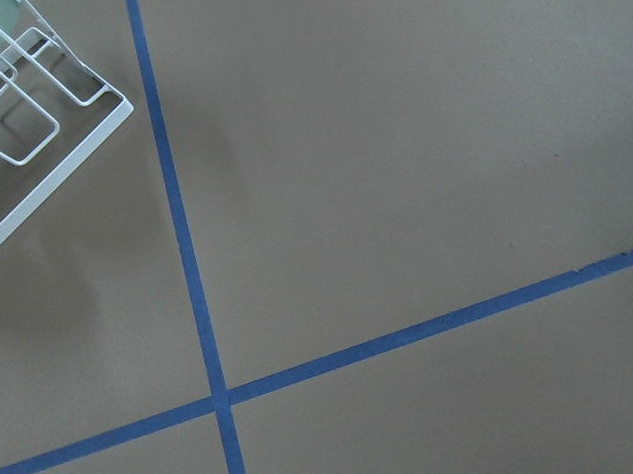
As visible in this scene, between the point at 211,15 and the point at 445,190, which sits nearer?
the point at 445,190

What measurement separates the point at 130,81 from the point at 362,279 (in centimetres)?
25.4

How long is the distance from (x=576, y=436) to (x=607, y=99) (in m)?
0.23

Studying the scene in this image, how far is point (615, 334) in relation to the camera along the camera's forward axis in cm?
30.7

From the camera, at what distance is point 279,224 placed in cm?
37.0

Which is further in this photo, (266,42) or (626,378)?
(266,42)

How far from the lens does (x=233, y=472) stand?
318 millimetres

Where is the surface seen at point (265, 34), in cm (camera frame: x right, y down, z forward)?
(-4.1, -16.2, 43.1)

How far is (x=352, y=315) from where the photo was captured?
0.34 m

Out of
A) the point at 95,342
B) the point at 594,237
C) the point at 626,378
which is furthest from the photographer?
the point at 95,342

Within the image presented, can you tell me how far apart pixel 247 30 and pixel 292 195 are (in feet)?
0.51

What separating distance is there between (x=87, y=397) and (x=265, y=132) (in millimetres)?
219

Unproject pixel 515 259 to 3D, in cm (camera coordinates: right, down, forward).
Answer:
(12.6, 1.4, 33.3)

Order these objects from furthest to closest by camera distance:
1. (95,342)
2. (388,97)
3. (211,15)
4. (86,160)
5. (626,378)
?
(211,15), (86,160), (388,97), (95,342), (626,378)

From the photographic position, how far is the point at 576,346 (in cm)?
30.9

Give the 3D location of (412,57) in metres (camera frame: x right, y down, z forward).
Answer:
(0.072, -0.135, 0.400)

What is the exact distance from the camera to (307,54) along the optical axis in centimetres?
41.7

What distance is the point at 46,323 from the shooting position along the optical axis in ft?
1.22

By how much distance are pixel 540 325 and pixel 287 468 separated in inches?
6.83

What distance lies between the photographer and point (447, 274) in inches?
13.27

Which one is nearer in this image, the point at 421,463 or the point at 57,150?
the point at 421,463

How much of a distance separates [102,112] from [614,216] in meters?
0.38

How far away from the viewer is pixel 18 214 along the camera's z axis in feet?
1.32
